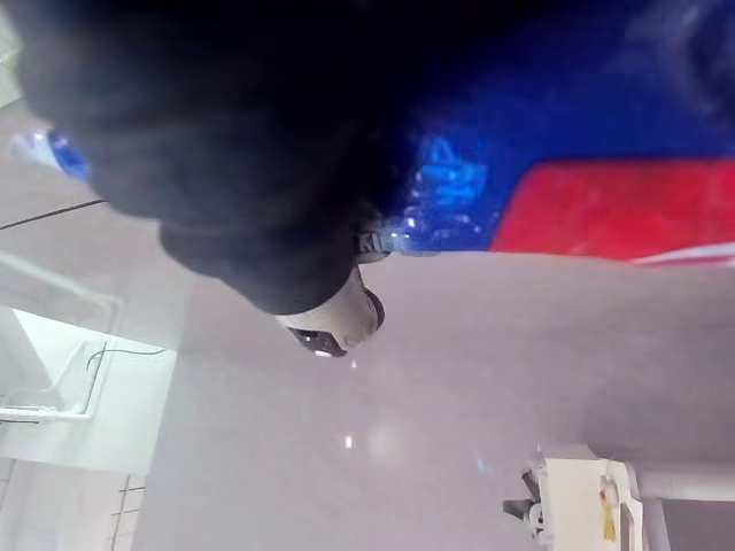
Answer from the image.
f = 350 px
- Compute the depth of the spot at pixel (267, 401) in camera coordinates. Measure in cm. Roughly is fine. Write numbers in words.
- one hundred fifty-one centimetres
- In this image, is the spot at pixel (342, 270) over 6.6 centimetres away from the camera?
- yep
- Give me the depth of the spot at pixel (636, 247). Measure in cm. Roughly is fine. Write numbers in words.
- seven centimetres
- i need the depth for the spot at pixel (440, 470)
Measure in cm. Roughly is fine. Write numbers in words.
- one hundred thirty-four centimetres
